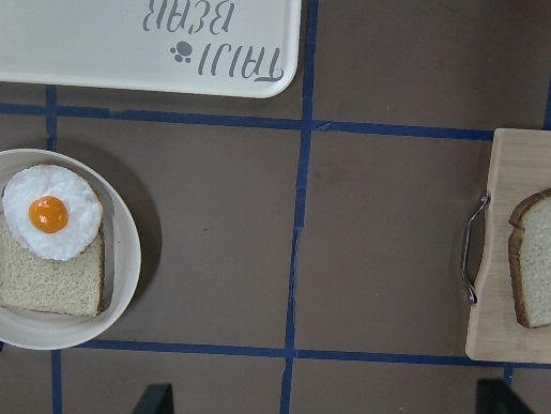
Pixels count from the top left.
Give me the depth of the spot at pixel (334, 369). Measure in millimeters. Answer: 528 mm
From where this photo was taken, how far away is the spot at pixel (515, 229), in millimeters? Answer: 482 mm
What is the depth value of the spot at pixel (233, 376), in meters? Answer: 0.531 m
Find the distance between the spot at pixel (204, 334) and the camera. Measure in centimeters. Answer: 52.3 cm
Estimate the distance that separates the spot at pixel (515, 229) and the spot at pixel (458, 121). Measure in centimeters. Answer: 12.1 cm
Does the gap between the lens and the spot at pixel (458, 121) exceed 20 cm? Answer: yes
